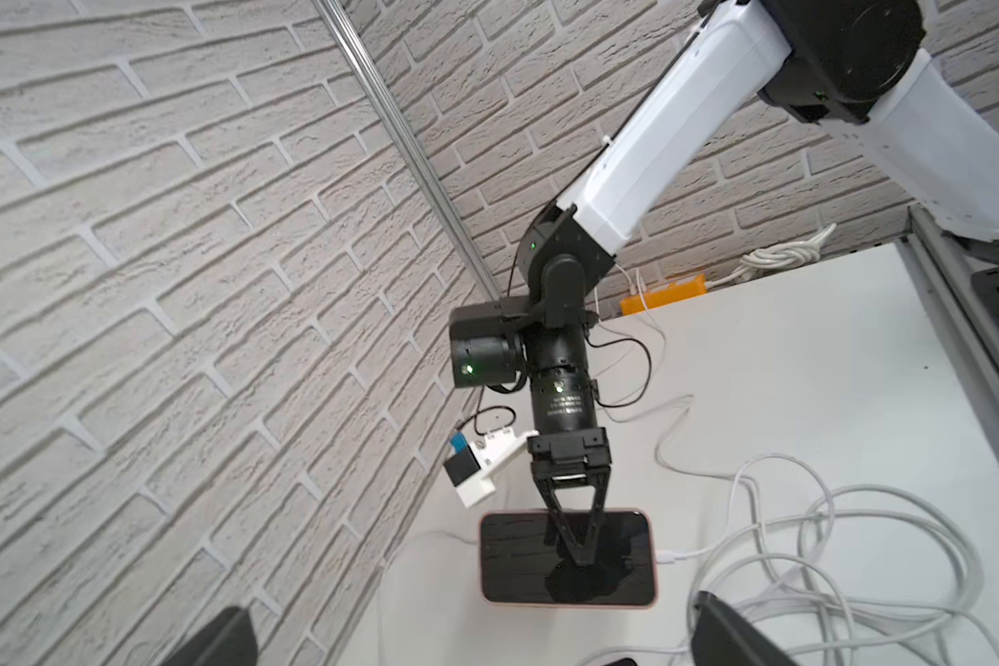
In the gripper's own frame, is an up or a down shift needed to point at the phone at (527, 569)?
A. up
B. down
B. down
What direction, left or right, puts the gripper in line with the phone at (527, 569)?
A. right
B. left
A. right
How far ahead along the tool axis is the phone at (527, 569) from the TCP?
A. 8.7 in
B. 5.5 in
A. 8.7 in
